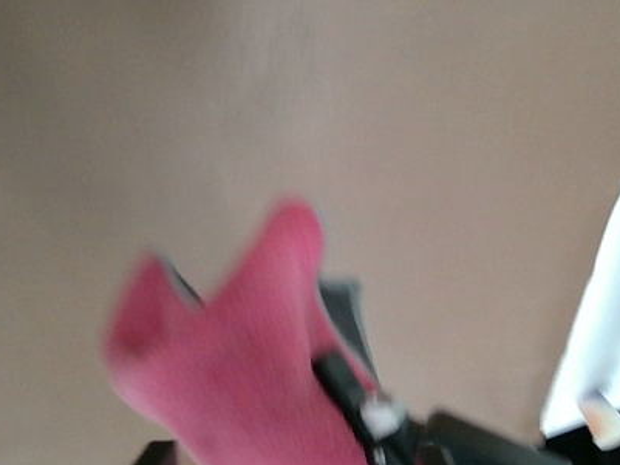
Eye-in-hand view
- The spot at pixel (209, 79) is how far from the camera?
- about 48.9 cm
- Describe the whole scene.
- A piece of pink fabric with a grey underside is bunched up at the black gripper near the bottom of the view. Behind it is a plain, blurry beige-brown surface. A bright white area shows at the right edge.
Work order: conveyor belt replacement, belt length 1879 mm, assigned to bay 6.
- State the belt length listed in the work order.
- The belt length listed is 1879 mm.
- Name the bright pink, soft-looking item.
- A pink piece of cloth
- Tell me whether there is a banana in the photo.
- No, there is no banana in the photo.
